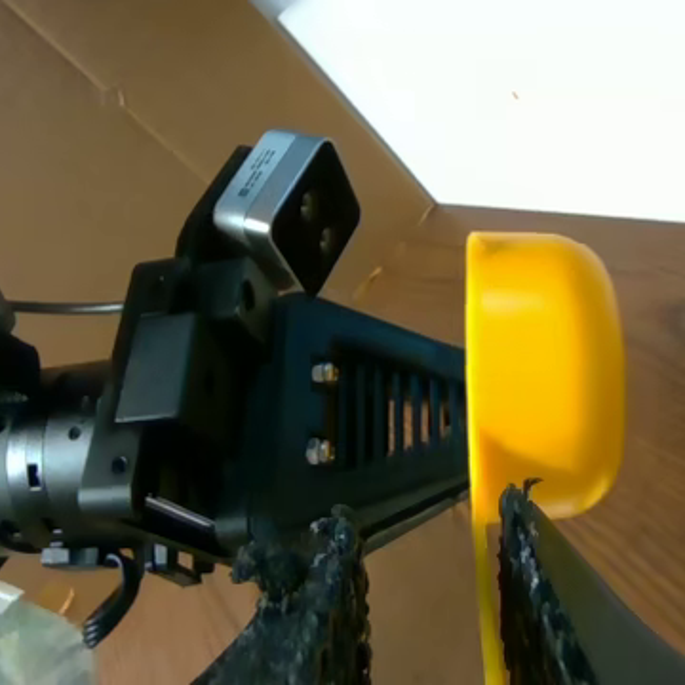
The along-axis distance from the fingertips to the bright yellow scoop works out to 3.5cm.
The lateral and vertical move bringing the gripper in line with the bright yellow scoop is 2.5cm right and 2.4cm up.
